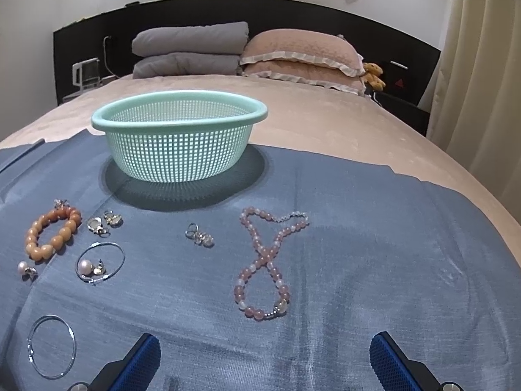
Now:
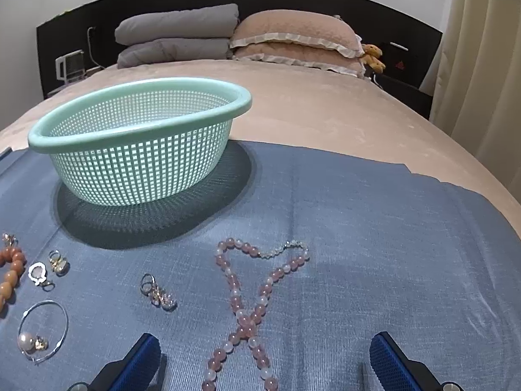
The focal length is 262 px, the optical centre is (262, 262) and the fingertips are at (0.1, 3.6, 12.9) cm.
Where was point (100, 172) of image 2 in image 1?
[149, 152]
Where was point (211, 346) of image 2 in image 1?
[240, 268]
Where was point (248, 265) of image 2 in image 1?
[264, 225]
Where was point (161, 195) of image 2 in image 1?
[195, 177]
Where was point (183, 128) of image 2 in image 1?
[215, 127]
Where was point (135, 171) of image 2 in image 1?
[176, 156]
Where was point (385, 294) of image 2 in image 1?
[366, 249]
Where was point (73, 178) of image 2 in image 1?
[128, 156]
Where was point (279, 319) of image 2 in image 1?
[287, 256]
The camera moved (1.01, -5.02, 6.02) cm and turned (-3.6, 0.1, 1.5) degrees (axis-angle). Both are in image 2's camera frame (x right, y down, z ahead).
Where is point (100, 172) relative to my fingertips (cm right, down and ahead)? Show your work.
Match in image 1: (149, 152)
Lens distortion: too large to triangulate
Depth by eye ≈ 14.5 cm
Right of the camera ≈ -11.0 cm
Down from the camera ≈ -6.1 cm
From the fingertips = (right, down, depth) − fingertips = (-11.0, -6.1, 14.5) − (0.1, 3.6, 12.9) = (-11.1, -9.7, 1.6) cm
Would closing now pinch that exact spot? no
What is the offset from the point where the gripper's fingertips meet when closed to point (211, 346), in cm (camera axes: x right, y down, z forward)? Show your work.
Match in image 1: (240, 268)
Lens distortion: small
With the camera's turn undone = (240, 268) rotated by (3.6, -0.1, -1.5) degrees = (239, 252)
Shift in y = 252 − 346 = -94 px
Pixels from centre = 252 − 262 = -10 px
Depth = (focal length × move down − pixels from centre × move ahead) / shift = (262 × (-5.02) − (-10) × 6.02) / (-94) = (-1315.24 − (-60.2)) / (-94) = -1255.04 / (-94) = 13.4 cm
Right of the camera ≈ -2.8 cm
Down from the camera ≈ 4.5 cm
From the fingertips = (right, down, depth) − fingertips = (-2.8, 4.5, 13.4) − (0.1, 3.6, 12.9) = (-2.9, 0.9, 0.5) cm
Would closing now pinch that exact spot? maybe
